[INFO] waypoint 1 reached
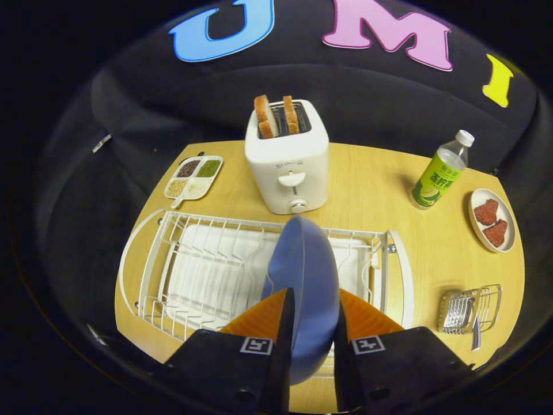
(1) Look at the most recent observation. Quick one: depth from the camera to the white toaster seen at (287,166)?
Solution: approximately 9.5 inches
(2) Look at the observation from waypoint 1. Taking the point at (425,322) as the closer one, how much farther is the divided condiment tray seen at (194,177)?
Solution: approximately 10.5 inches
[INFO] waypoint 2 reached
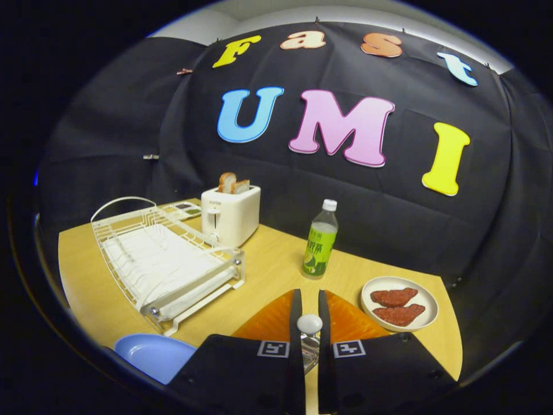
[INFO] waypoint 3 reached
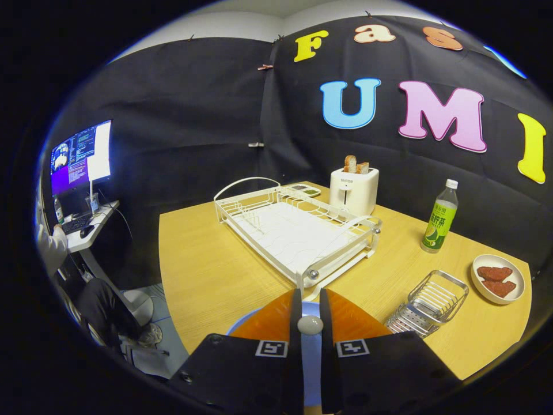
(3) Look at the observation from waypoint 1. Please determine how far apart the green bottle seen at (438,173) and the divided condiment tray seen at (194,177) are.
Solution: approximately 21.0 inches
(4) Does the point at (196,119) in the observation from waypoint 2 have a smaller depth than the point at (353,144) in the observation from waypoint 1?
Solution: no
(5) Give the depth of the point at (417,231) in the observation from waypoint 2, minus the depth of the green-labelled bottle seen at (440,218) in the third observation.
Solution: 8.9 inches
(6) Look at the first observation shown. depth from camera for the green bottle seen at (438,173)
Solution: approximately 8.9 inches
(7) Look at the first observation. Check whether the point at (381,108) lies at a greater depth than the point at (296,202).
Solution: yes
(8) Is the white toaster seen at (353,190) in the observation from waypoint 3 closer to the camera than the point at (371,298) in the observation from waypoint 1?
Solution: no
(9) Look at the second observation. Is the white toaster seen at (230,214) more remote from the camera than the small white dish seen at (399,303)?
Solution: yes
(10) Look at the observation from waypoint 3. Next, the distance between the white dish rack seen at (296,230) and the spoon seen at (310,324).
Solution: approximately 16.8 inches
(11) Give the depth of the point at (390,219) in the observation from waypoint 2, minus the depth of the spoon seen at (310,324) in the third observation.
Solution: 19.2 inches
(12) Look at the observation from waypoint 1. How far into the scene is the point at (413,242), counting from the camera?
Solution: approximately 11.1 inches
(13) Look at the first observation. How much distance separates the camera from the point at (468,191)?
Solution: approximately 11.9 inches
